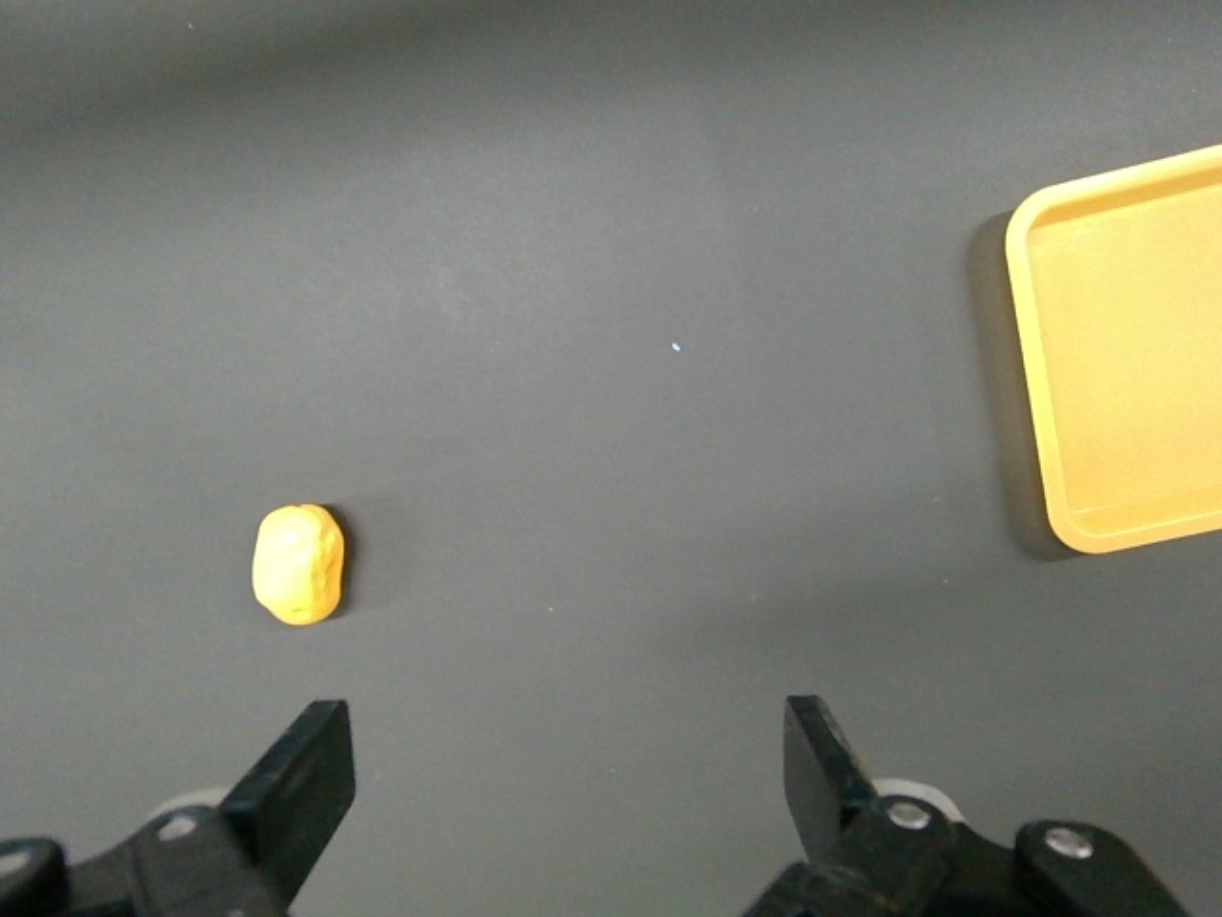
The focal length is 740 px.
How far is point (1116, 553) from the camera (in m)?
0.559
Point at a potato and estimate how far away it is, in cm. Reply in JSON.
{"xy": [298, 566], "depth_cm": 54.1}
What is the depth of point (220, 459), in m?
0.578
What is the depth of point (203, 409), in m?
0.573
